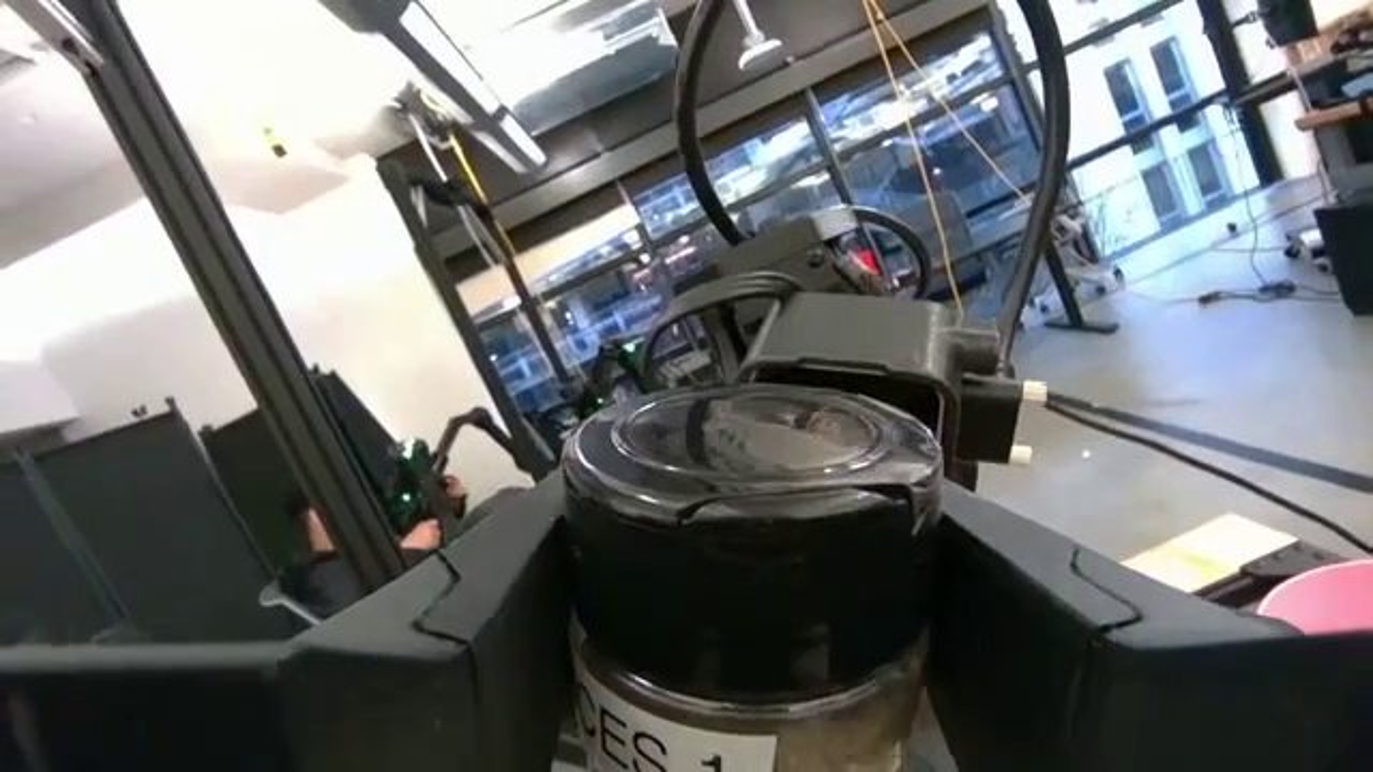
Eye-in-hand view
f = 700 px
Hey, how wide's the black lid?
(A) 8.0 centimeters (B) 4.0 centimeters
B
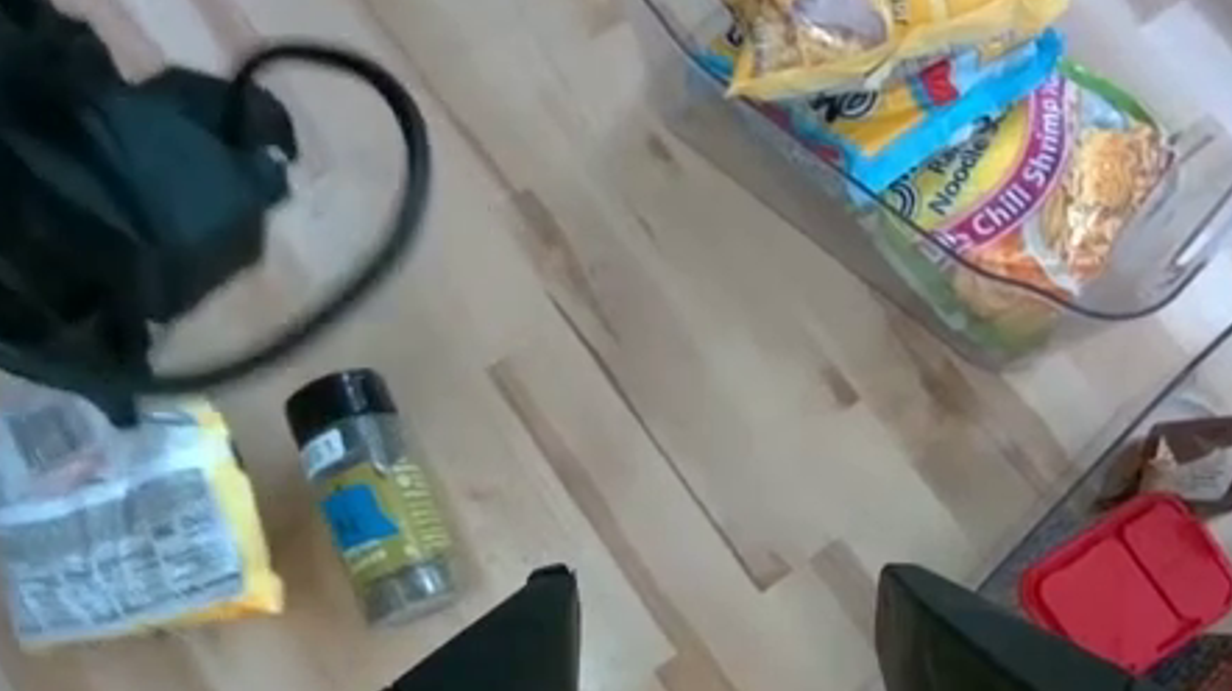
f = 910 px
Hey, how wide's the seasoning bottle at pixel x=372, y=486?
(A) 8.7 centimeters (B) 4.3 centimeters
B
